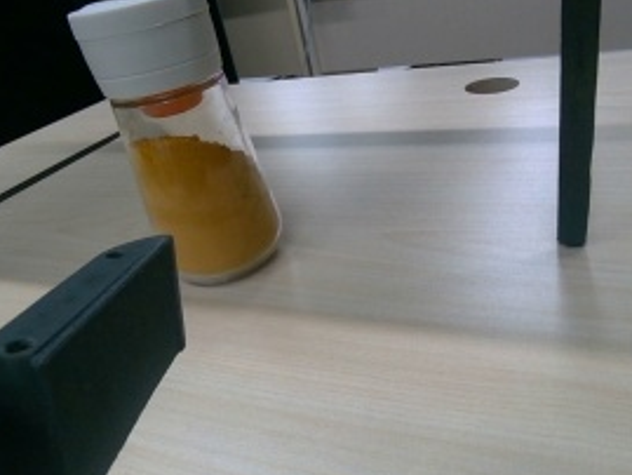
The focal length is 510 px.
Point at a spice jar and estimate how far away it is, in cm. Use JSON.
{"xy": [144, 38], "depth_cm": 18.0}
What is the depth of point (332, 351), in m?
0.18
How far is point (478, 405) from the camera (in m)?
0.15
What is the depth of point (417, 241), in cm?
23.6
